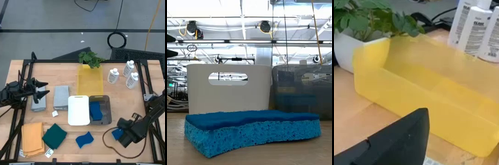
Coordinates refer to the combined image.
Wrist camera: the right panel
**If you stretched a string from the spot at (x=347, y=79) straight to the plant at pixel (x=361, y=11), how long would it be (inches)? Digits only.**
4.6

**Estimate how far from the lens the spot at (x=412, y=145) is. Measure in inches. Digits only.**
3.5

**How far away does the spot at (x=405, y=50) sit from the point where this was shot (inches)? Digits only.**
18.5

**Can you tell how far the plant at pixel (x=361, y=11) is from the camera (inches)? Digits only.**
15.2

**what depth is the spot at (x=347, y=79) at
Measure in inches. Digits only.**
17.1

